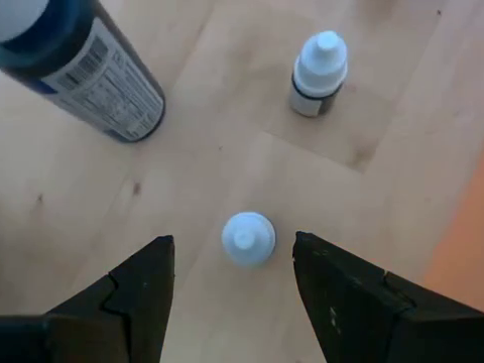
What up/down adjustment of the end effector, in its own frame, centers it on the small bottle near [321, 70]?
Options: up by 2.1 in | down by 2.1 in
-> up by 2.1 in
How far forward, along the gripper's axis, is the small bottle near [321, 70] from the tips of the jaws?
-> 0.6 in
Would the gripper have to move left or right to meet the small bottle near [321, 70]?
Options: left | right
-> right
